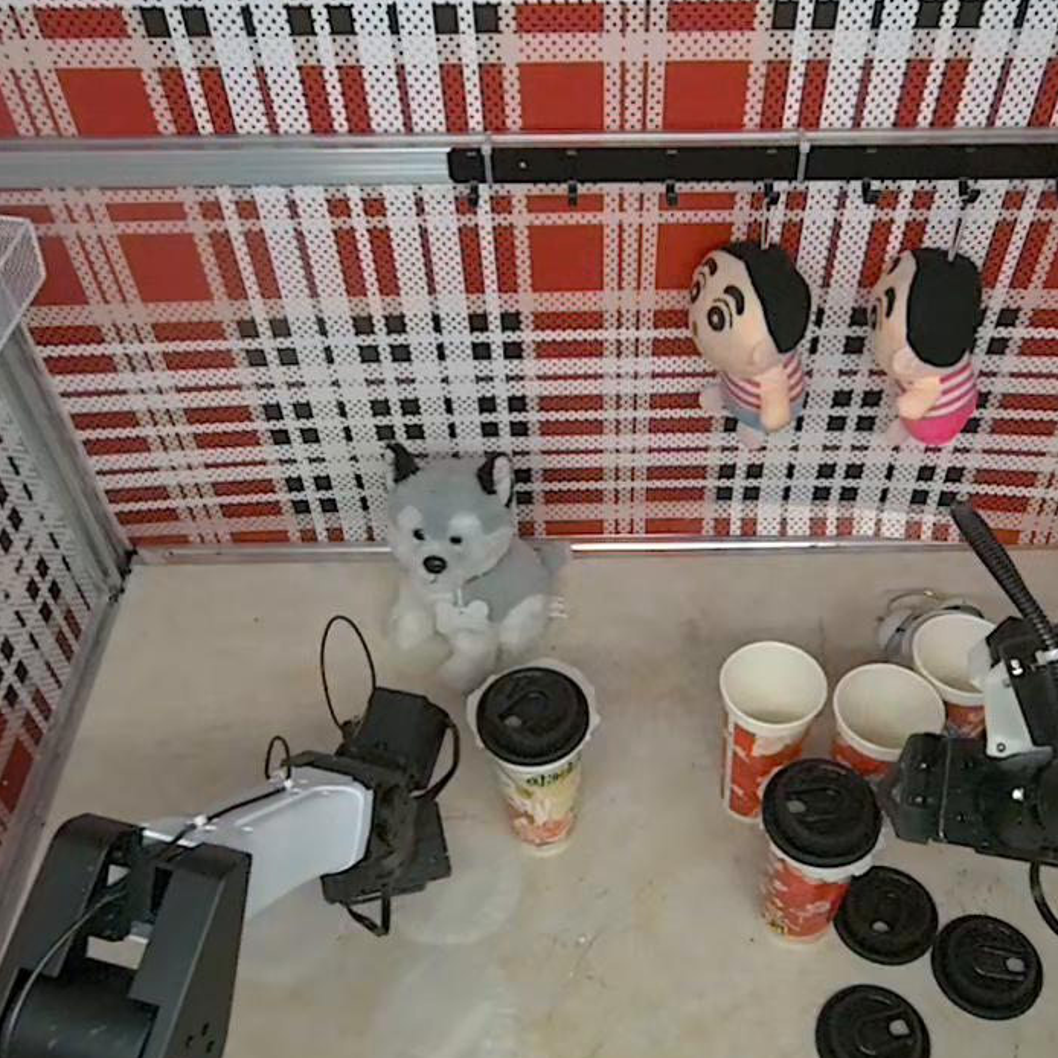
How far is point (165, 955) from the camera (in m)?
0.50
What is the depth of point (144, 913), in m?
0.54
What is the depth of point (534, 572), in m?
1.15
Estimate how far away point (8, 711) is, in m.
1.07
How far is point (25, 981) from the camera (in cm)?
50.2
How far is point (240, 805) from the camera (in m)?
0.60
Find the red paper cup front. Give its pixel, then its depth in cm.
(799, 900), 86.8 cm
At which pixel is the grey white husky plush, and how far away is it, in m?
(471, 584), 1.044 m
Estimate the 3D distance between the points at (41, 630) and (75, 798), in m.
0.19
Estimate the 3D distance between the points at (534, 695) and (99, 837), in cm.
40.1
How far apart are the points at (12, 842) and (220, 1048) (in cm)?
66.4
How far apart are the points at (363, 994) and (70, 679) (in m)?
0.53
